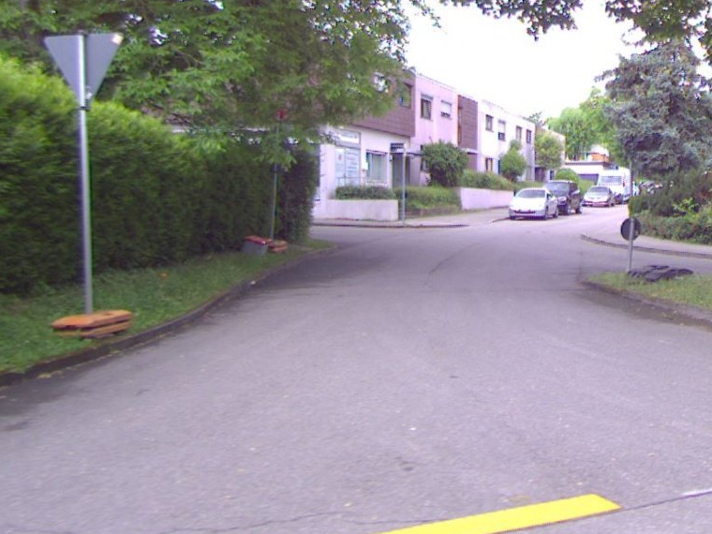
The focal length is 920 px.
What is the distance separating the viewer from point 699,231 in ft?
76.3

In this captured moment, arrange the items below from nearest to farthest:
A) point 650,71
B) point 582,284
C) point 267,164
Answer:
point 582,284 < point 267,164 < point 650,71

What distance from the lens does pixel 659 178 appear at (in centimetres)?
2561

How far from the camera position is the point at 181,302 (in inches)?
499

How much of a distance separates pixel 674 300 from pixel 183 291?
698cm

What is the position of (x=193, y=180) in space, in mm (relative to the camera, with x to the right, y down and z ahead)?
(-2653, -1438, 16449)

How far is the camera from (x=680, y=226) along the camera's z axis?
950 inches

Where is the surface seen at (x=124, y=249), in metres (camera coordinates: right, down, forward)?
(-3.23, -0.26, 14.24)

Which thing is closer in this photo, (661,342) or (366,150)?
(661,342)

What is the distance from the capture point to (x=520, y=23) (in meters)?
16.4

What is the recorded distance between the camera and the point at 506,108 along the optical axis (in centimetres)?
6490

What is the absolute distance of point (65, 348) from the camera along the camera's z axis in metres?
9.26

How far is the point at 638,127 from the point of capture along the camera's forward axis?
26.7 meters

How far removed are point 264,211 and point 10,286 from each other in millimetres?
10791

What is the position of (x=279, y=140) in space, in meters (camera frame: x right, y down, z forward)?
(-1.62, -2.73, 21.25)

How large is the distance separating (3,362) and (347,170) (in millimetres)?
30347

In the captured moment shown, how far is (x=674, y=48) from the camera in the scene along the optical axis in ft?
89.9

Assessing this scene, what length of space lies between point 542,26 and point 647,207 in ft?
38.1

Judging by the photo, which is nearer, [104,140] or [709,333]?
[709,333]

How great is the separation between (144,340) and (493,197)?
43127 mm

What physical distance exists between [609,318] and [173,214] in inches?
320

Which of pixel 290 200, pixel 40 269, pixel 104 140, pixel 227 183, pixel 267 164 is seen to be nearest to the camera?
pixel 40 269

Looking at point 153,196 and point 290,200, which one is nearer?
point 153,196
